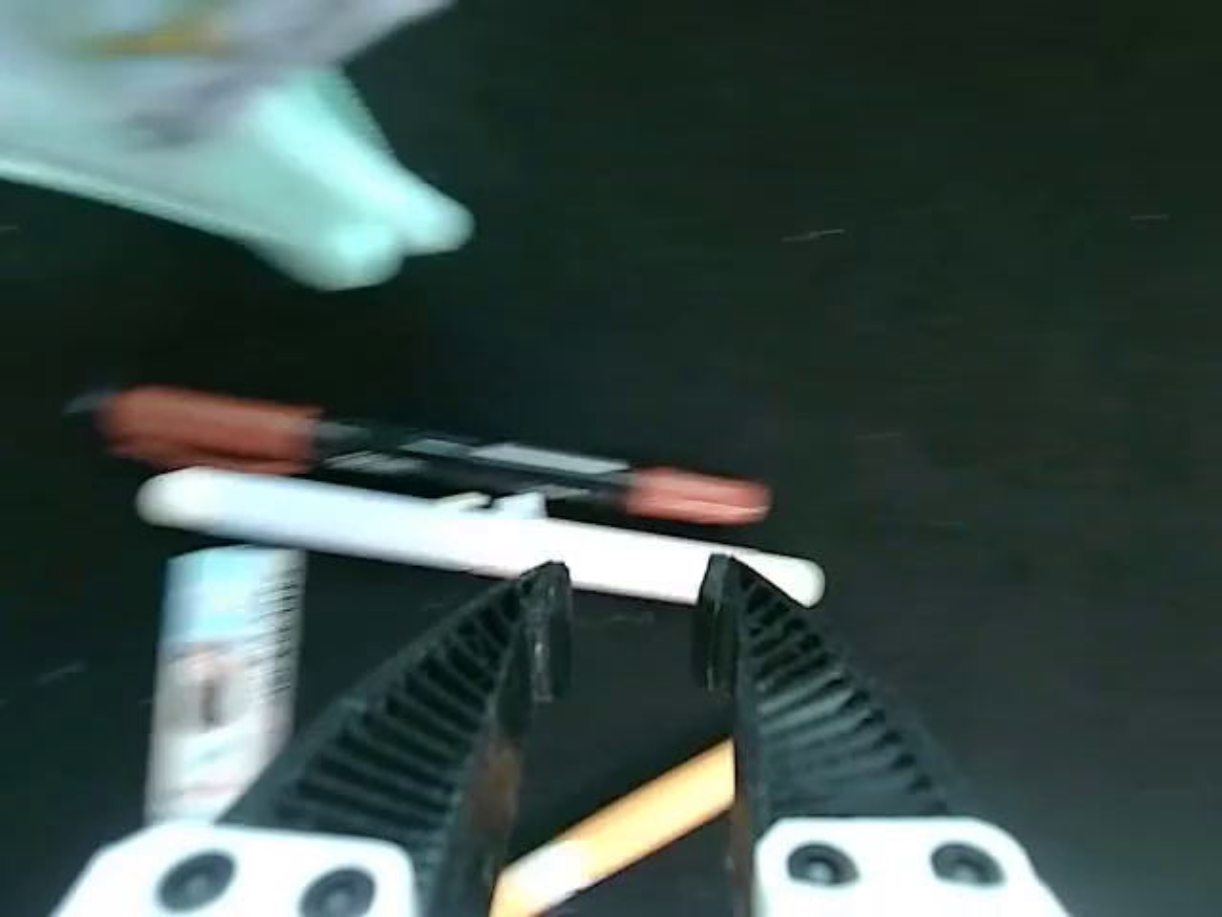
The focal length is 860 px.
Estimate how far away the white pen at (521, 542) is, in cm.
19.8
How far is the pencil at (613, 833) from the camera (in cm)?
18.3
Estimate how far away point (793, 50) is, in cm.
22.0
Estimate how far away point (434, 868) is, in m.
0.078
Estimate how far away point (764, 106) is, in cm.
21.8
